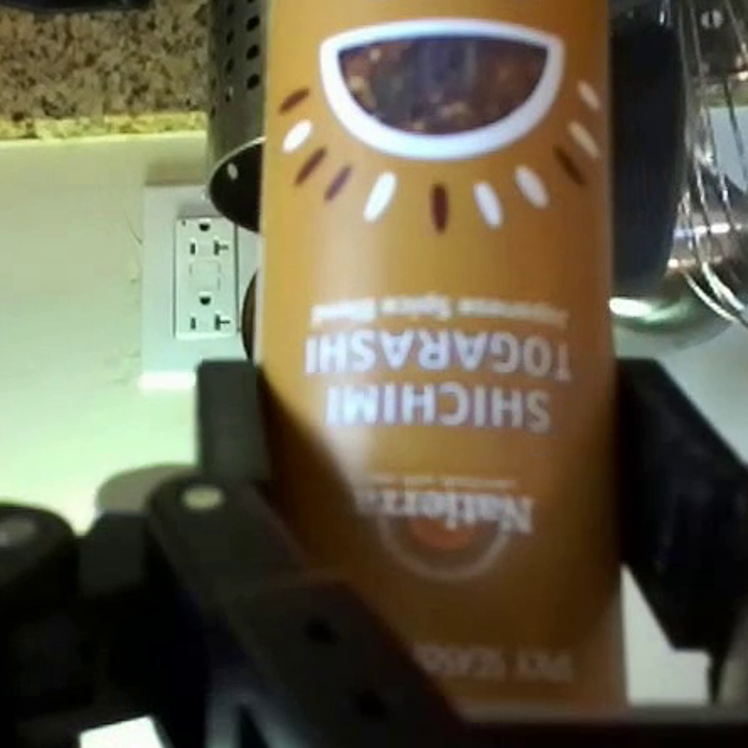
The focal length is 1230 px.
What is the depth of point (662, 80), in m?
0.402
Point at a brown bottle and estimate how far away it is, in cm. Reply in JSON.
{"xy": [438, 337], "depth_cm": 14.7}
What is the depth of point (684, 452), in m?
0.141
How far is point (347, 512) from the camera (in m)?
0.145
